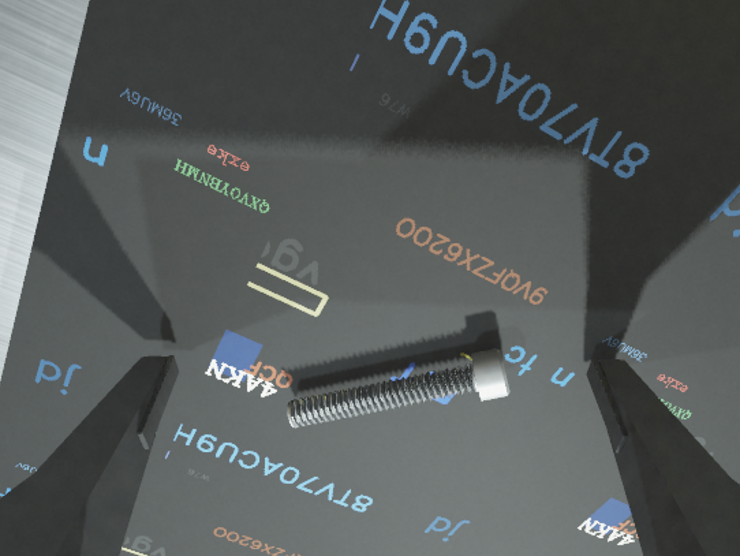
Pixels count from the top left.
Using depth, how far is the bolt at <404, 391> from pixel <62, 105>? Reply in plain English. The vector from the bolt at <404, 391> to pixel <62, 105> has a length of 8.2 cm.
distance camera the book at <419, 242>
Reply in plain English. The distance from the camera to the book at <419, 242> is 9.9 cm.
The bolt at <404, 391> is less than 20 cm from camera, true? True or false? True.
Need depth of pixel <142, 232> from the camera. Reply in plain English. Along the camera's viewing axis, pixel <142, 232> is 10.1 cm out.
